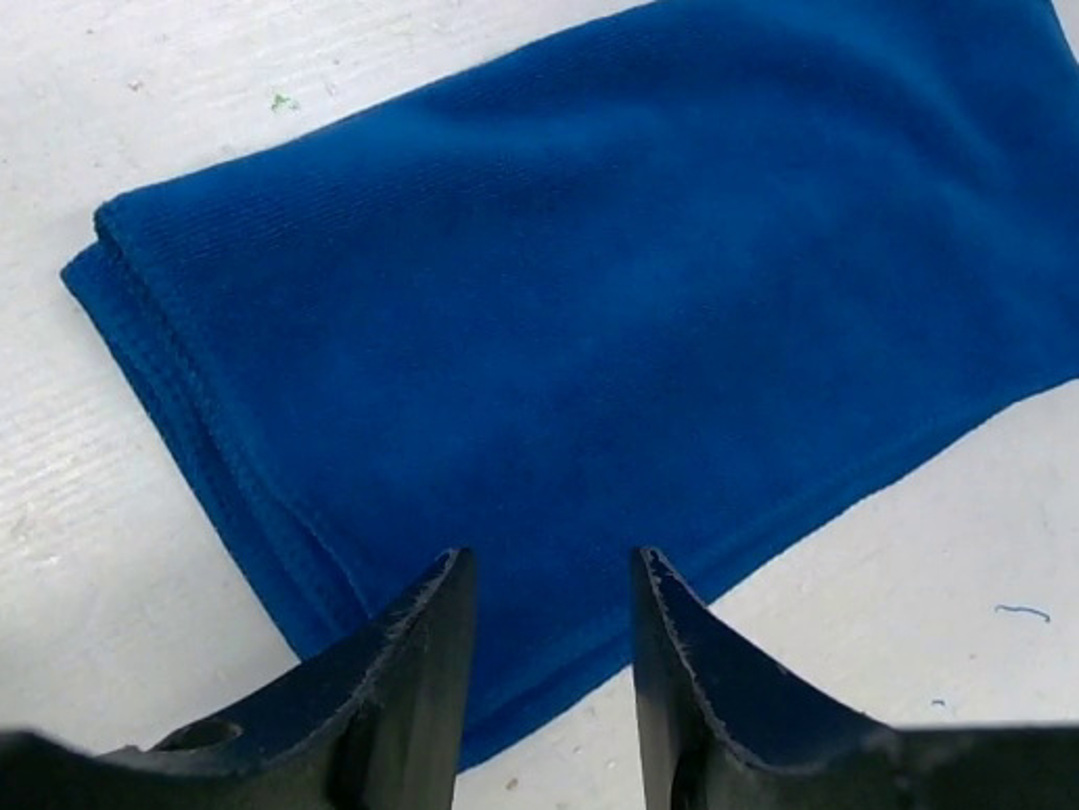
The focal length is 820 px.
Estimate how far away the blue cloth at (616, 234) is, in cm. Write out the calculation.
Real span: about 15.9 cm
Edge pixels: (508, 57), (800, 536)
Span in the image = sqrt((800 - 508)^2 + (536 - 57)^2) = 561 px
Depth = focal length * real span / span in the image = 820 * 15.9 / 561 = 23.2 cm
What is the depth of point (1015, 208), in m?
0.263
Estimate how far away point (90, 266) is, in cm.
18.6
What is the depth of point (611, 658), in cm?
22.4
